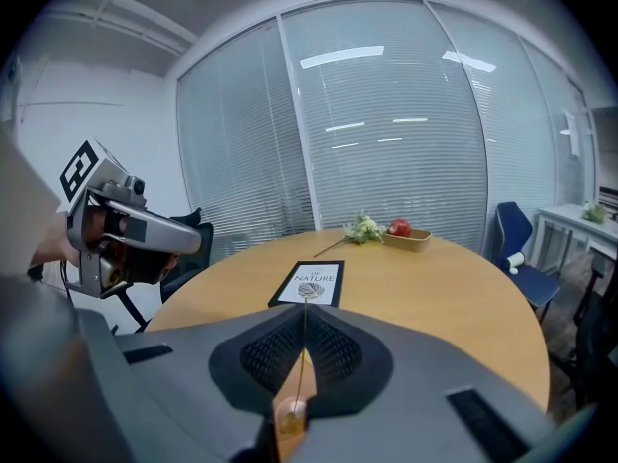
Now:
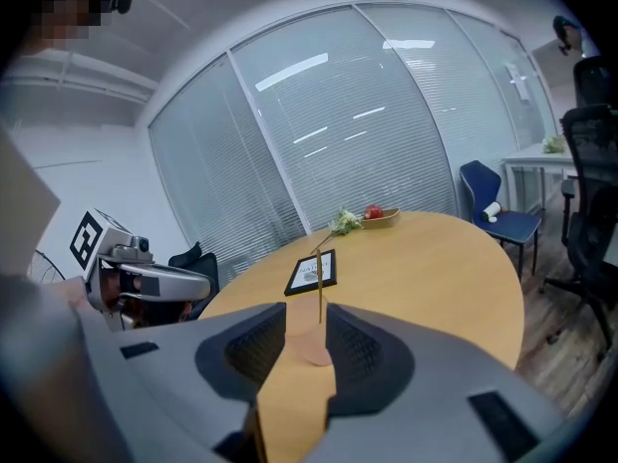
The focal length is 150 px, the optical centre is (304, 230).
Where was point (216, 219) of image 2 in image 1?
[224, 190]
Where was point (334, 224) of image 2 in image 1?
[350, 228]
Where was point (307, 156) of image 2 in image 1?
[336, 148]
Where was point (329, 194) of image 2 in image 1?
[351, 193]
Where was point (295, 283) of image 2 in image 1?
[286, 293]
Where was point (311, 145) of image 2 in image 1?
[345, 135]
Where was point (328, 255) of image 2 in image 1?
[335, 266]
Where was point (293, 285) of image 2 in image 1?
[283, 295]
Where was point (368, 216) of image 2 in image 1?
[392, 231]
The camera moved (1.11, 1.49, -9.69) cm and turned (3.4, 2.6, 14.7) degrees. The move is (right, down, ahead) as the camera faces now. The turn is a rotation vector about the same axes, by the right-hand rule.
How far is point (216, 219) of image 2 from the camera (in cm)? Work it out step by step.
Same point in image 1: (224, 190)
Lens distortion: too large to triangulate
Depth by eye ~ 110.6 cm
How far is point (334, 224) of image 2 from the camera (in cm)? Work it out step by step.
Same point in image 1: (350, 228)
Lens distortion: small
Corrected for the turn = (350, 228) rotated by (-3.4, -2.6, -14.7) degrees = (342, 226)
Parallax in x = 342 - 334 = 8 px, too small to triangulate
Depth by eye ~ 73.0 cm
